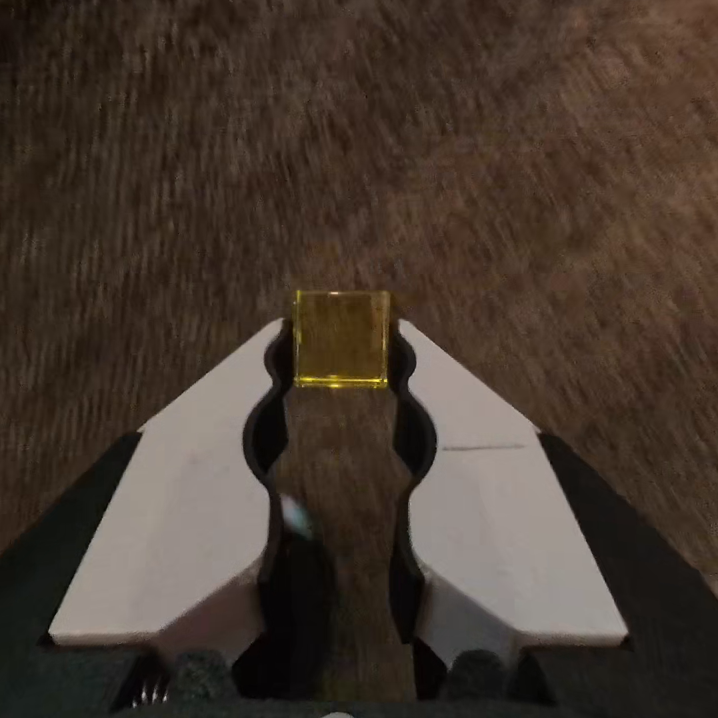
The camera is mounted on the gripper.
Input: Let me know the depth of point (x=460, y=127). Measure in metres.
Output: 0.308 m
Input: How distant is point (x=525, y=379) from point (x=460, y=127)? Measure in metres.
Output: 0.158 m
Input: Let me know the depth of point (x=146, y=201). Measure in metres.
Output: 0.316 m
